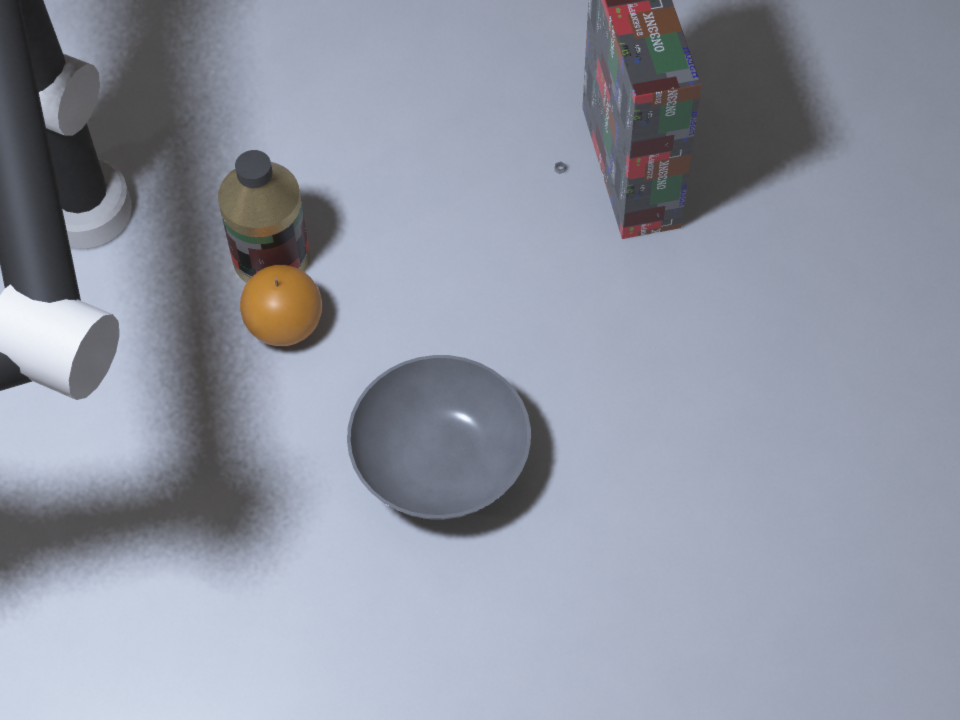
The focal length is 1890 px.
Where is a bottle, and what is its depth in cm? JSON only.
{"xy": [263, 216], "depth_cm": 159.5}
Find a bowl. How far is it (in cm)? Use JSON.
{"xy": [439, 436], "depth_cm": 160.3}
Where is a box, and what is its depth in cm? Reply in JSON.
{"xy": [641, 110], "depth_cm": 154.1}
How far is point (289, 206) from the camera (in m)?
1.60
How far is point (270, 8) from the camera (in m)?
1.84
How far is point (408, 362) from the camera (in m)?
1.59
